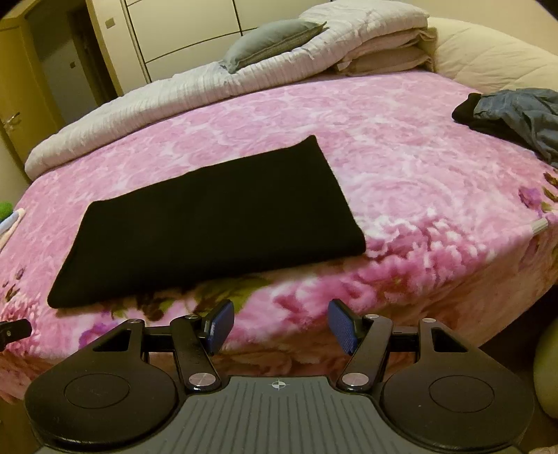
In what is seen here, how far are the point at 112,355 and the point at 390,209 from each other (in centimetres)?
29.9

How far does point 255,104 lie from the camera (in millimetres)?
684

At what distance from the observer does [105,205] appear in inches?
15.66

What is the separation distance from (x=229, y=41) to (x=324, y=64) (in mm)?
1466

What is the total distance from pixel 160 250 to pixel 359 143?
14.37 inches

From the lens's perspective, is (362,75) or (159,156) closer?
(159,156)

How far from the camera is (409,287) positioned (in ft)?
0.762

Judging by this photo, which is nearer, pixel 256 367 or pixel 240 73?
pixel 256 367

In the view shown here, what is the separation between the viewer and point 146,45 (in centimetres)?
145.9

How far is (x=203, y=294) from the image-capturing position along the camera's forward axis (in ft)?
0.836

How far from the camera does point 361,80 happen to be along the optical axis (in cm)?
73.1

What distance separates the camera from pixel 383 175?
0.337 m

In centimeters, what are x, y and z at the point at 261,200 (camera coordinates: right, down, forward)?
(-2.2, -5.1, 31.5)

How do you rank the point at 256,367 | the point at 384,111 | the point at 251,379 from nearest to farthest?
the point at 251,379 < the point at 256,367 < the point at 384,111

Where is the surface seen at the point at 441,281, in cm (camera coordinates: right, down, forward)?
(16.6, 4.0, 22.7)

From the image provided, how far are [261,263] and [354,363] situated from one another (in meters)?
0.194

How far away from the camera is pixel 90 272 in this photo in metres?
0.284

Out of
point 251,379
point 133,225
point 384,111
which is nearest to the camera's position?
point 251,379

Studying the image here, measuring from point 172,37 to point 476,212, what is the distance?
7.605 ft

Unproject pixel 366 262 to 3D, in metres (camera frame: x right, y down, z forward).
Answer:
(0.087, 0.019, 0.249)

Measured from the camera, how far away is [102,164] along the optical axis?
644 millimetres

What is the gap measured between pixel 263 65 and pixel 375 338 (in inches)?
36.66

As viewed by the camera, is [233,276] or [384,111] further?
[384,111]
